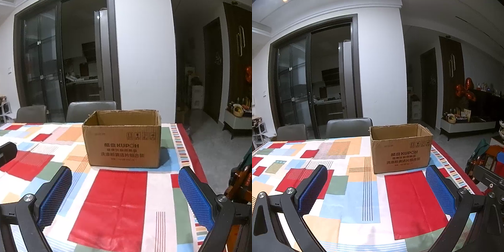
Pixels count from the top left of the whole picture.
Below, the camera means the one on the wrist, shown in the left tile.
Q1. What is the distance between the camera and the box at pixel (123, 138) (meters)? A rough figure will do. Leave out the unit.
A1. 0.42

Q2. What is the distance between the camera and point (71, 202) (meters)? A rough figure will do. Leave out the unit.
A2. 0.34

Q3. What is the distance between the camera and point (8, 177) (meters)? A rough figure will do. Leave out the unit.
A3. 0.40

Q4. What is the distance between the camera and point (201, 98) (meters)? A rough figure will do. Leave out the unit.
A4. 3.27

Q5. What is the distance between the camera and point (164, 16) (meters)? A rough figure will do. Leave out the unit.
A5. 1.15

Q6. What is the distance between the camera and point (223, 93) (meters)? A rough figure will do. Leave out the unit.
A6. 2.20

